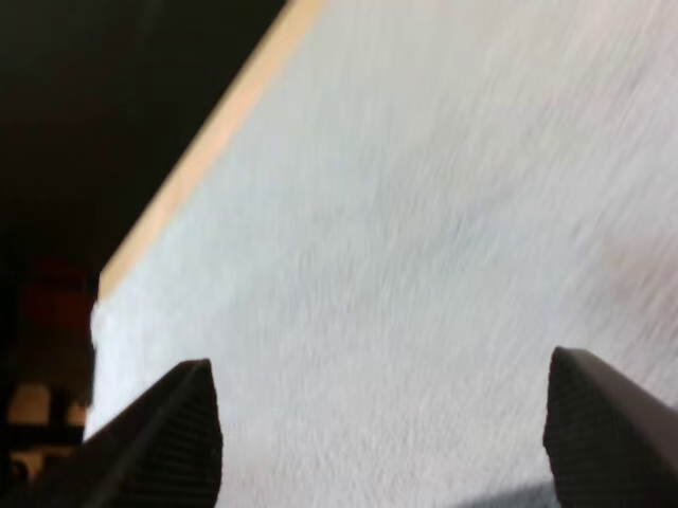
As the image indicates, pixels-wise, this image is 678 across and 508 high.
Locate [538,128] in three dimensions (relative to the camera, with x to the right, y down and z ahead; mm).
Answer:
(63, -45, 213)

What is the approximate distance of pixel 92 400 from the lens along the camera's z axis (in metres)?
0.581

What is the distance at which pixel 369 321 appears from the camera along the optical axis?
0.269m

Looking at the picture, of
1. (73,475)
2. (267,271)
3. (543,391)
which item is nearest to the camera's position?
(73,475)

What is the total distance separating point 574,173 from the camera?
0.198m

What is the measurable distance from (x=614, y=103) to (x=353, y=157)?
0.441 ft

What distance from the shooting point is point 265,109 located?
394 millimetres

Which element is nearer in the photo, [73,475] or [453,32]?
[73,475]

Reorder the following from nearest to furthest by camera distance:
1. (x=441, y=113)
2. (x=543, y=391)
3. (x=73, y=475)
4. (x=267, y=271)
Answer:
(x=73, y=475)
(x=543, y=391)
(x=441, y=113)
(x=267, y=271)

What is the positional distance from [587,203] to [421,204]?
76 millimetres

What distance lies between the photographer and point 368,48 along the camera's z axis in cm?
30.9

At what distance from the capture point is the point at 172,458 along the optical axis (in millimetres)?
91

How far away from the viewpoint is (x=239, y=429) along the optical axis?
34.4 cm

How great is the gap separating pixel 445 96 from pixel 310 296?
0.373 feet

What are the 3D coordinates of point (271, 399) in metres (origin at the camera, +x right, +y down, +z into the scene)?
(-0.038, 0.068, 0.323)

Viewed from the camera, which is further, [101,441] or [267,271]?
[267,271]

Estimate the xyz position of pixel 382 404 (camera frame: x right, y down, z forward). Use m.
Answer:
(0.014, 0.055, 0.252)

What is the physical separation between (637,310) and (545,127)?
2.74 inches

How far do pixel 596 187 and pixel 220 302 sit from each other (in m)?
0.258

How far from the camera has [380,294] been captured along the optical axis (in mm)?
266

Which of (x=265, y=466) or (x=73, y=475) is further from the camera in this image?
(x=265, y=466)

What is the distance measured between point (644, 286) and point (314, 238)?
0.572 ft

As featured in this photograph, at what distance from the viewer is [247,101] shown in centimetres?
42.1
